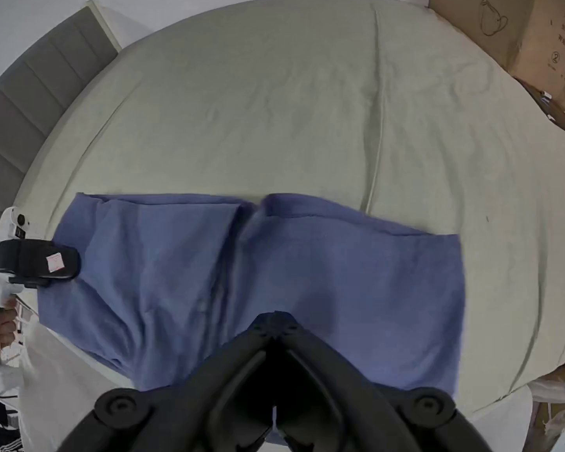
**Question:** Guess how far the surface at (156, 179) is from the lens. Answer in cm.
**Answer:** Approx. 22.8 centimeters

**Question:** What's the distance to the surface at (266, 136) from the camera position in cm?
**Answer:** Approx. 22.6 centimeters

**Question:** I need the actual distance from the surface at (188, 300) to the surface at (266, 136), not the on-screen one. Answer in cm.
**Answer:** Approx. 17.7 centimeters

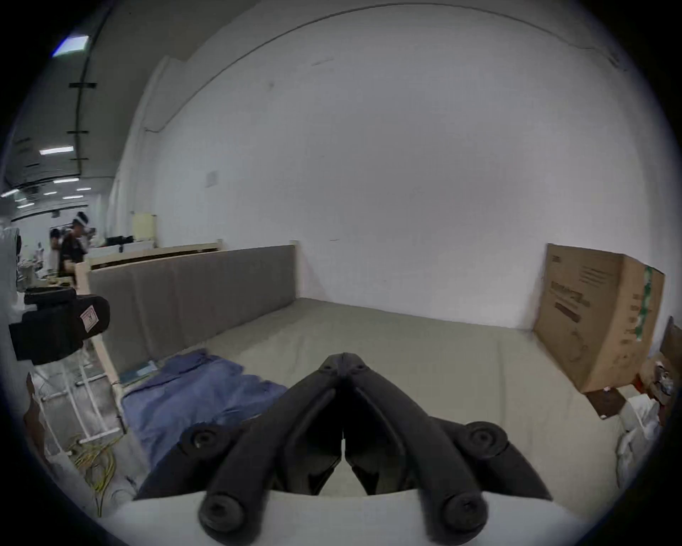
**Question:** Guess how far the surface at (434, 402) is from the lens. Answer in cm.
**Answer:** Approx. 44.3 centimeters

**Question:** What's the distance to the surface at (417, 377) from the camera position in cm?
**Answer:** Approx. 55.7 centimeters

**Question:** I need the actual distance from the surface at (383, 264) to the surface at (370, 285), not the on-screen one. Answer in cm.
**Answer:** Approx. 14.6 centimeters

